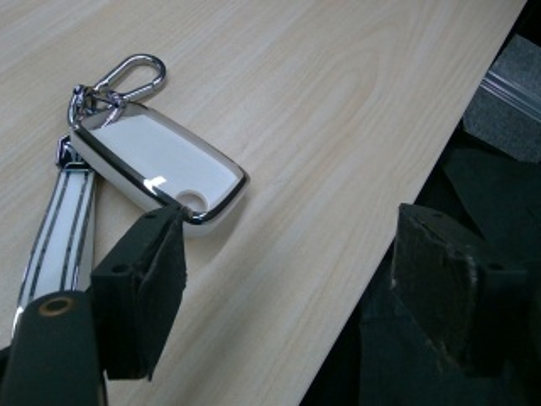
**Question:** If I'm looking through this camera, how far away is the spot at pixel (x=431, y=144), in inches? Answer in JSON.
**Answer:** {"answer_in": 8.0}

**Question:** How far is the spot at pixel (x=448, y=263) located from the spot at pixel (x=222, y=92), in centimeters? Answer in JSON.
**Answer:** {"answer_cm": 14.4}

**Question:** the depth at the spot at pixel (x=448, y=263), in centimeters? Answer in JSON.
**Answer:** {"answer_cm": 7.6}

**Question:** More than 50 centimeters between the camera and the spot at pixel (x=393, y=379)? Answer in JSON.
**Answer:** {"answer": false}

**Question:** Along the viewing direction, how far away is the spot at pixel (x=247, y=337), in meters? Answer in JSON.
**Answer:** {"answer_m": 0.141}

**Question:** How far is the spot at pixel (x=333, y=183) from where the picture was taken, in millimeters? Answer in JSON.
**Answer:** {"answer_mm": 178}

